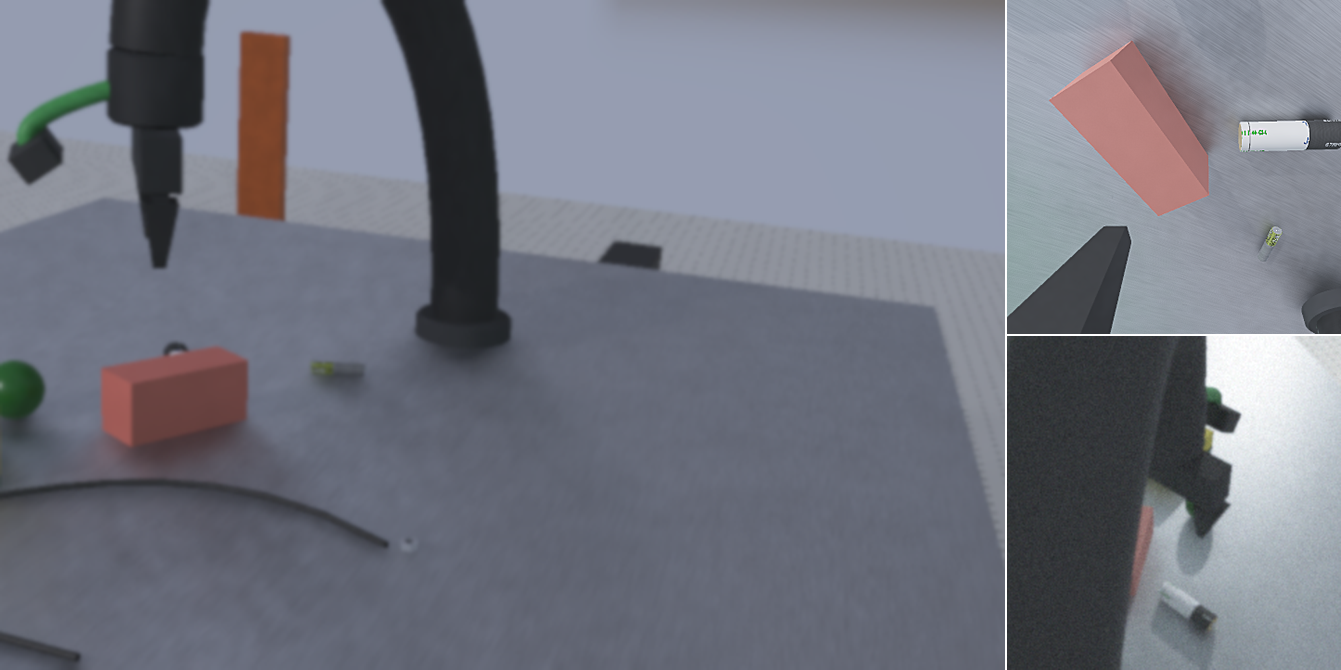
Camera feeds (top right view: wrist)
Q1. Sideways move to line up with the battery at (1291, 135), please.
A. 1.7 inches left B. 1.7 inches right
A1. B. 1.7 inches right

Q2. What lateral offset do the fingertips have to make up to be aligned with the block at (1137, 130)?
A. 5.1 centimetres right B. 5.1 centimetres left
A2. B. 5.1 centimetres left

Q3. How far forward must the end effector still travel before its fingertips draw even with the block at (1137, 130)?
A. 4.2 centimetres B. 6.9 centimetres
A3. B. 6.9 centimetres

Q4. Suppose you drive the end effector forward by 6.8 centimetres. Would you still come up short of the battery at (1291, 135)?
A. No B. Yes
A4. B. Yes

